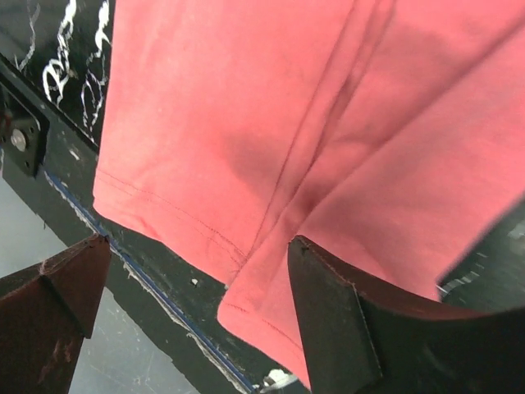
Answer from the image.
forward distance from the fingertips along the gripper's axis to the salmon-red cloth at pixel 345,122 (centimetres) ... 4.8
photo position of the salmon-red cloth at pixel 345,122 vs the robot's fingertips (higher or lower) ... higher
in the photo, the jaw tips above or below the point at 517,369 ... above
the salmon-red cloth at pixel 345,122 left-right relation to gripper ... right
